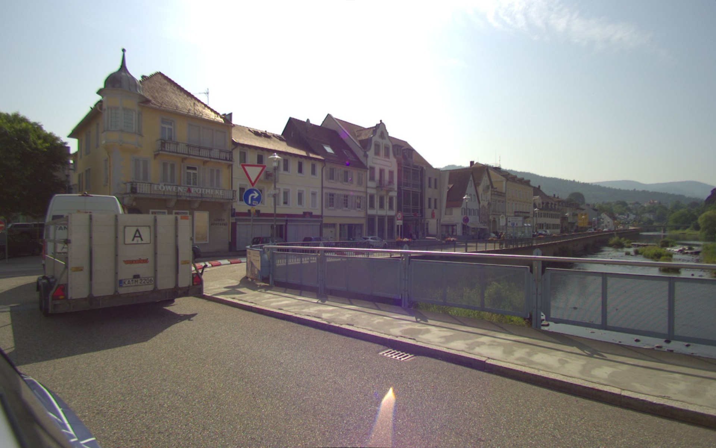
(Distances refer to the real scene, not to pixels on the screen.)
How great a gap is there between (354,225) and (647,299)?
4030cm

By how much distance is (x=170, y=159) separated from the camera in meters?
27.9

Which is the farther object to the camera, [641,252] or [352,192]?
[641,252]

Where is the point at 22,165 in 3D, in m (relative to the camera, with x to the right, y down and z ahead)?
(-22.65, -3.84, 25.58)

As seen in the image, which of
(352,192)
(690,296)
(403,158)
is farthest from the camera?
(403,158)

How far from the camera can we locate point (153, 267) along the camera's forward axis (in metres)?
6.32

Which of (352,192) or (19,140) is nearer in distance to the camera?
(19,140)

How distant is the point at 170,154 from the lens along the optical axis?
88.4 feet

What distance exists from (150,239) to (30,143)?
88.0 feet

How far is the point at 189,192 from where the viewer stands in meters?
27.3

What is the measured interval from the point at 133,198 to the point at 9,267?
23.7 feet

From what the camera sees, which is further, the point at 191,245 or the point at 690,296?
the point at 191,245

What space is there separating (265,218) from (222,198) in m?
5.59

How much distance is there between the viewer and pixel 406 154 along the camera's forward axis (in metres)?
56.4

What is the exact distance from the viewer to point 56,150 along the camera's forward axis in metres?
27.1

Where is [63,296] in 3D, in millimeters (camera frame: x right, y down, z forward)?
(-4296, 1065, 5523)

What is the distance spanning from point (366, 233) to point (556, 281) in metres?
41.0

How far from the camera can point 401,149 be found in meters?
55.0

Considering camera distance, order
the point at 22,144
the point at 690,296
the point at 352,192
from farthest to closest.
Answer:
the point at 352,192, the point at 22,144, the point at 690,296

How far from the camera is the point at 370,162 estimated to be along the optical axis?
47087 mm

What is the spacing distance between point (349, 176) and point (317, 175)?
540 centimetres

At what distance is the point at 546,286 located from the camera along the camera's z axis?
16.9 ft

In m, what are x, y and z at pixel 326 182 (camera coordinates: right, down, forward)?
(-2.86, -4.31, 40.87)
